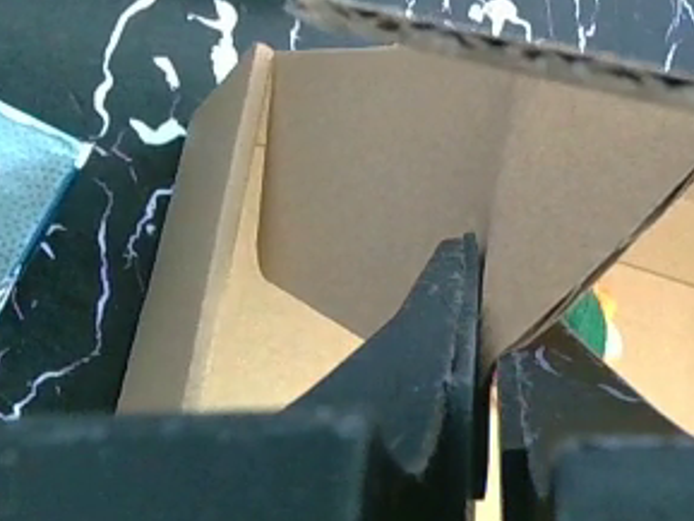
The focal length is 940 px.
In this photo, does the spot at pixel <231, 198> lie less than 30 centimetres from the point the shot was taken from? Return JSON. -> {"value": true}
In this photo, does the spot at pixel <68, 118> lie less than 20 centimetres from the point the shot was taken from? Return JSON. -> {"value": false}
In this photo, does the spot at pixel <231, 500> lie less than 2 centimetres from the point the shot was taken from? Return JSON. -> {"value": false}
